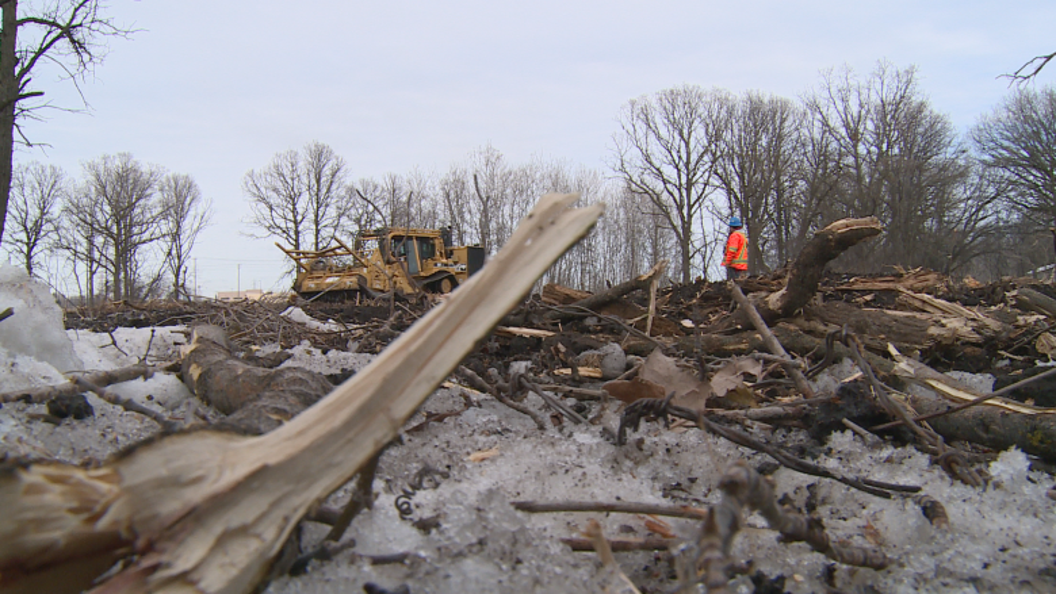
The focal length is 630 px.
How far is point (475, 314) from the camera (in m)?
1.300
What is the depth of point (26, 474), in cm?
108.7
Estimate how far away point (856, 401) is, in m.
2.085
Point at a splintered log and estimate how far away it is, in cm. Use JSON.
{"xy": [247, 384], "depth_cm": 205.3}
